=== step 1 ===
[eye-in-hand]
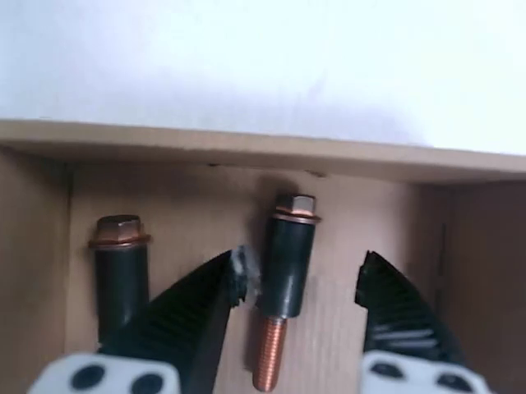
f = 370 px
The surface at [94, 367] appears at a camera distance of 74 millimeters.
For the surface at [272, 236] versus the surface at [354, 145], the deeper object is the surface at [272, 236].
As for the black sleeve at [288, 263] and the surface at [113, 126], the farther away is the black sleeve at [288, 263].
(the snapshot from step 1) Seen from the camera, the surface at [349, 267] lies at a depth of 152 millimeters.
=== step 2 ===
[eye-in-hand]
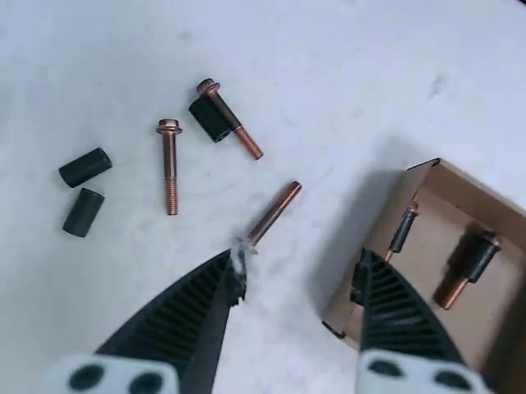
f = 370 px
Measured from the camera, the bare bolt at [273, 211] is 290 millimeters away.
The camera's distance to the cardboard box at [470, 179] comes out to 269 millimeters.
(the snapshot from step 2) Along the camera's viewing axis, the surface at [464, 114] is 329 millimeters out.
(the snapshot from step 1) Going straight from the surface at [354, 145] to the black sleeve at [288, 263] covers 53 millimeters.
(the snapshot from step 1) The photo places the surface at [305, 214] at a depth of 134 millimeters.
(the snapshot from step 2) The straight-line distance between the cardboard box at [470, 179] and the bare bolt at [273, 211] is 146 millimeters.
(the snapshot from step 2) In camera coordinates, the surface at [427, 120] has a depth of 325 millimeters.
